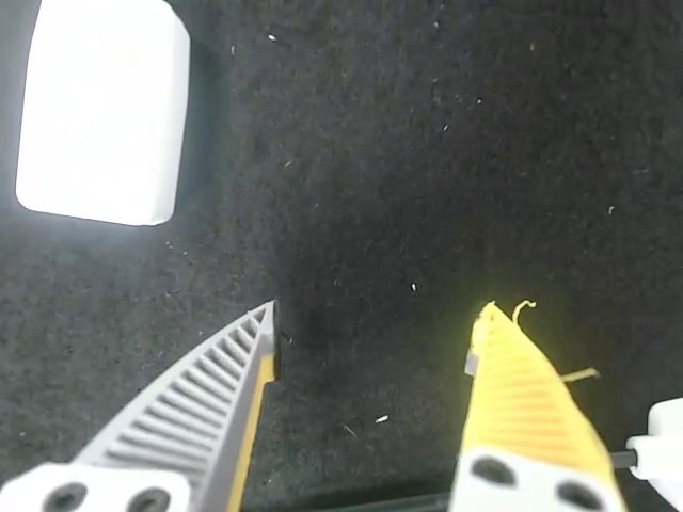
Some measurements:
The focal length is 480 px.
The camera depth at pixel column 73, row 411 is 13.8cm.
Relative to the camera, pixel column 511, row 73 sits at a depth of 13.1cm.
Looking through the camera, pixel column 66, row 19 is about 10.7cm away.
Pixel column 672, row 179 sits 13.7cm from the camera.
Comparing how far pixel column 555, row 345 and pixel column 49, row 490 are from the camera, the farther is pixel column 555, row 345.
